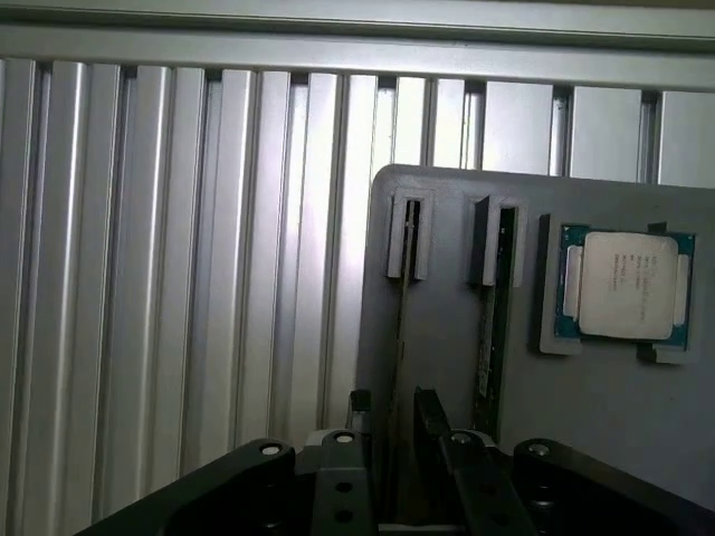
- the grey holder @ (604, 426) distance to camera: 187 mm
- measured depth of the spot at (130, 329): 200 mm
- Distance (the spot at (202, 490), the grey holder @ (604, 426)): 174 mm
